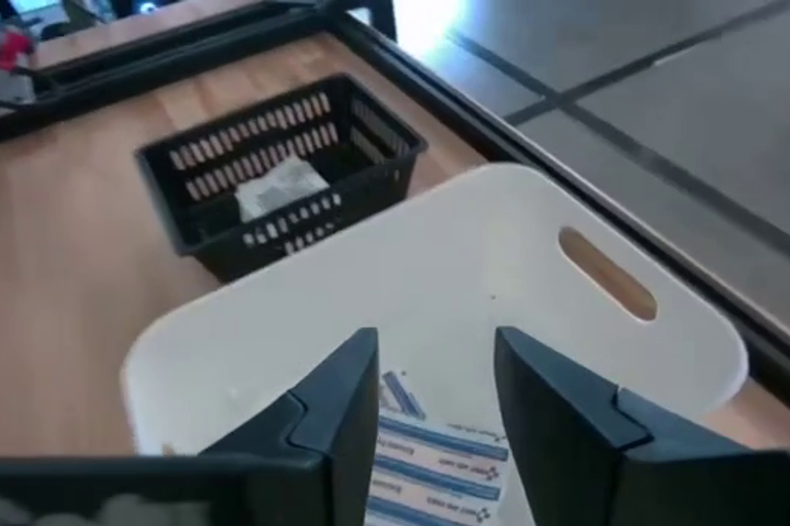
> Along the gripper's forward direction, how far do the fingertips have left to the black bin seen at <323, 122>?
28.5 cm.
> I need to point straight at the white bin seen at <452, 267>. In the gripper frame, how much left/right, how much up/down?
Right: 1.7 cm; down: 3.7 cm.
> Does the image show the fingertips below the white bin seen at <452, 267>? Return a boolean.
True.
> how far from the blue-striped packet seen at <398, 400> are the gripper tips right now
14.4 cm.
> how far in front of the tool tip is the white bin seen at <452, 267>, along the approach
15.2 cm.
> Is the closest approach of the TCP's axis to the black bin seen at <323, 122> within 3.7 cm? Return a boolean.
False
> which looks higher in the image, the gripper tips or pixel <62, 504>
The gripper tips.
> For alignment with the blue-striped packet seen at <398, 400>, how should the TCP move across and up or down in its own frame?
Left: 1.2 cm; down: 9.1 cm.
